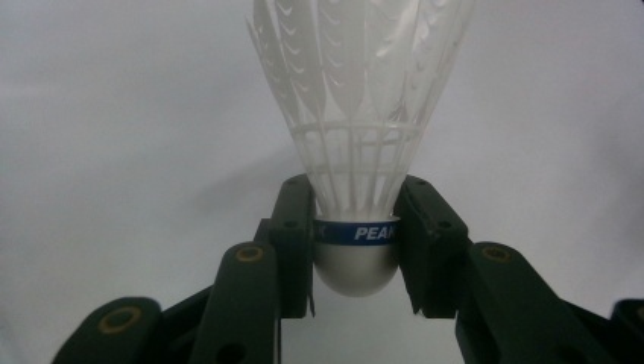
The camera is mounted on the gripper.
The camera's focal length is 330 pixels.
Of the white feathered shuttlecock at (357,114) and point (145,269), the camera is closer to the white feathered shuttlecock at (357,114).
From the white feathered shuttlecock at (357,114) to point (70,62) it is 16.3 cm.
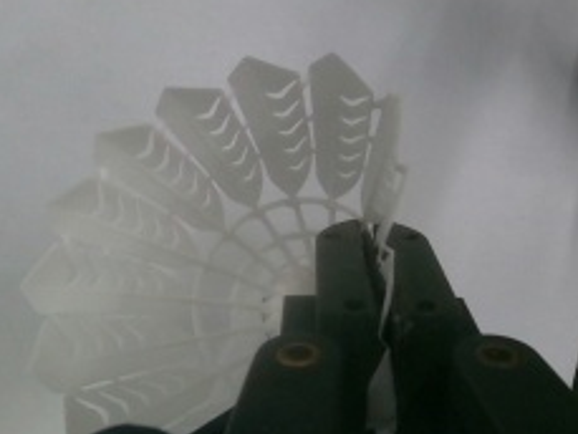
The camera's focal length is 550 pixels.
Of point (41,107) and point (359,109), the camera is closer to point (359,109).
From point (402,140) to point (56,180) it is 12.9 cm.
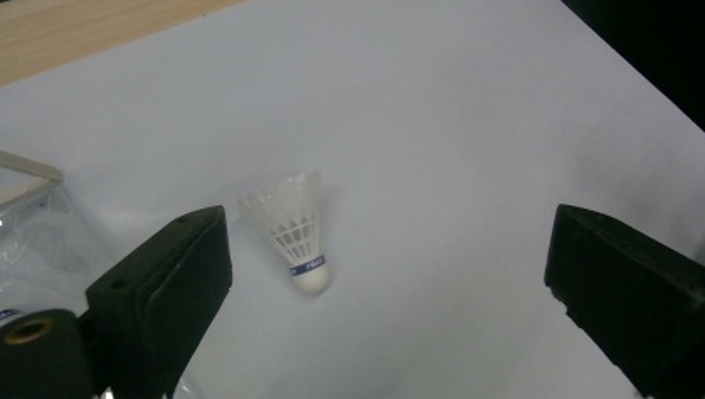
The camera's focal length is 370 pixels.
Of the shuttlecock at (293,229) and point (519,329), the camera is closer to the shuttlecock at (293,229).
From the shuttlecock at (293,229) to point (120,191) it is 13.3 cm.
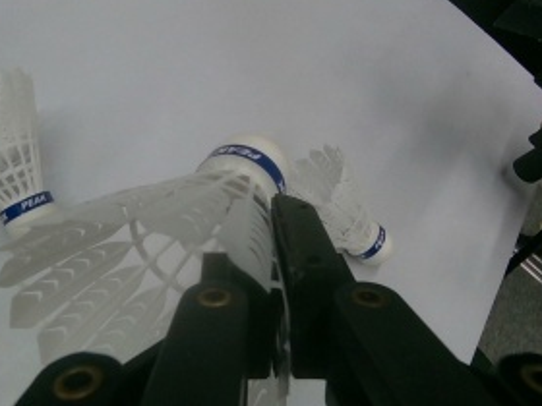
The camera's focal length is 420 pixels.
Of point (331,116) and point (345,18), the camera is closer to point (331,116).
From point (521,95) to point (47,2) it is 44.3 cm.
